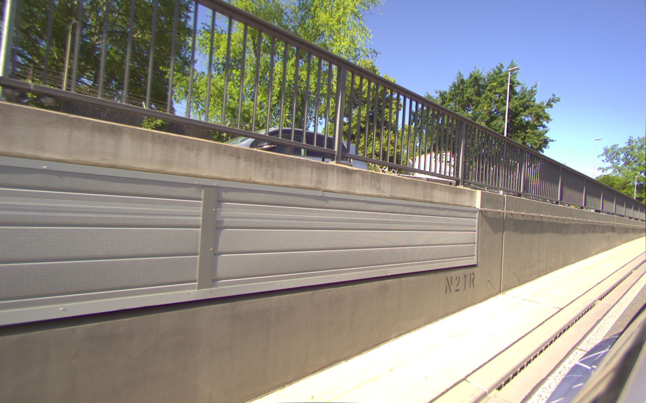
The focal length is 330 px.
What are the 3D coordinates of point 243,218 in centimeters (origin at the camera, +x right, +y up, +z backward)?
(-53, -14, -236)

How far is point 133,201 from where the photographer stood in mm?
1891

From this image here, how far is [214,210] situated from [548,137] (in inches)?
1746

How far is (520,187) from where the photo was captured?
20.5 feet

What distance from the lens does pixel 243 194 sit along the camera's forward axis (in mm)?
2347

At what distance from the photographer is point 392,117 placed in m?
3.73

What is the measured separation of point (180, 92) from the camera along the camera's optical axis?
7.35ft

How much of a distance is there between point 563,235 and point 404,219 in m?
5.85

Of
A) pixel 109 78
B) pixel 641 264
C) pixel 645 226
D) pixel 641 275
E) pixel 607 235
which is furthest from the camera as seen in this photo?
pixel 645 226

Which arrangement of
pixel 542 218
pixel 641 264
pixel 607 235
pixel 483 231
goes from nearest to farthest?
1. pixel 483 231
2. pixel 542 218
3. pixel 641 264
4. pixel 607 235

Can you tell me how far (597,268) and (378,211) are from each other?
6.99 m

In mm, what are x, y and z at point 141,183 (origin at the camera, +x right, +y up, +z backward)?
(-1016, 76, -1919)

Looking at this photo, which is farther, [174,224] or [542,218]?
[542,218]

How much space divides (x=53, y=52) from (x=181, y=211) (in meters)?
1.06

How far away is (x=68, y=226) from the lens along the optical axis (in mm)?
1702

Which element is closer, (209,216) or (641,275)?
(209,216)

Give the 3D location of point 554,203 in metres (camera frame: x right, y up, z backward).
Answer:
(4.82, -0.11, -6.83)

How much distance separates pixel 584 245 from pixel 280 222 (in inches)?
368

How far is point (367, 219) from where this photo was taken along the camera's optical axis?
10.5 feet

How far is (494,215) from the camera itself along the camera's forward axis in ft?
16.4

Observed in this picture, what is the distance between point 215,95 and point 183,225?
0.92m

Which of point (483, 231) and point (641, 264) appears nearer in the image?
point (483, 231)

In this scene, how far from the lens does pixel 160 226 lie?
2001mm
